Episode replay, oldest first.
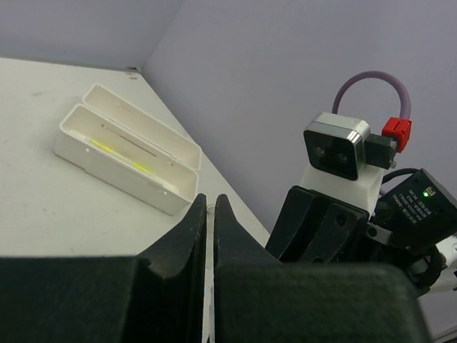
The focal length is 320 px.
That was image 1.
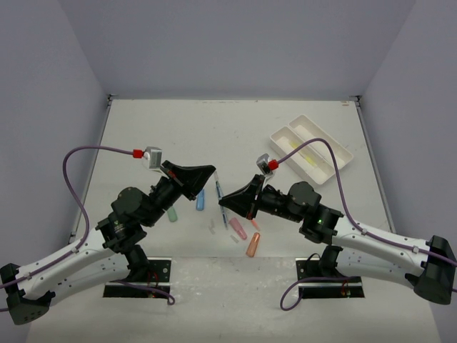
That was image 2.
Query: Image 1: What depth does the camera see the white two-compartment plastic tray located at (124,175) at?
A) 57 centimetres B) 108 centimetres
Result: A)
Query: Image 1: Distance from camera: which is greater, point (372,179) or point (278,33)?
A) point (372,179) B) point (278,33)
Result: B)
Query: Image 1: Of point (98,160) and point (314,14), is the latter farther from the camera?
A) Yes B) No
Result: A)
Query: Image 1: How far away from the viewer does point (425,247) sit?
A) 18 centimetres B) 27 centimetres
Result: B)
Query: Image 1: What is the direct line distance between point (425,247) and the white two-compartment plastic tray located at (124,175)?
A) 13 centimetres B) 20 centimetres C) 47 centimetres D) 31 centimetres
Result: C)
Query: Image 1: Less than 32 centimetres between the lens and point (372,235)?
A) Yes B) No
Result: A)
